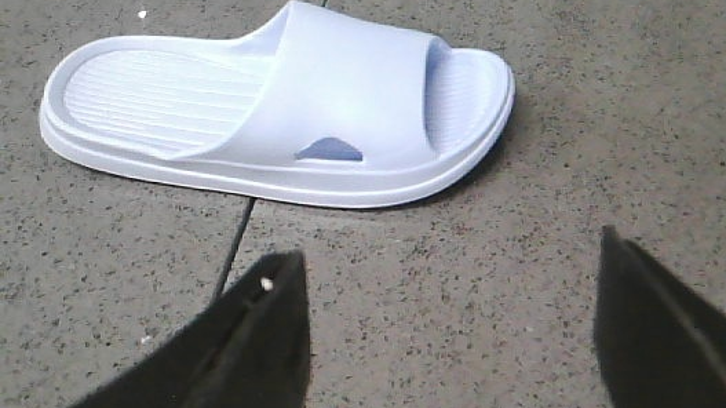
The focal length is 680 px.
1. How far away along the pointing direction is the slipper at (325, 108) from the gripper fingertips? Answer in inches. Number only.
7.8
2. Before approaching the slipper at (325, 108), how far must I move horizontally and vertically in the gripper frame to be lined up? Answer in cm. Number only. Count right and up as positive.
-5.6, -3.9
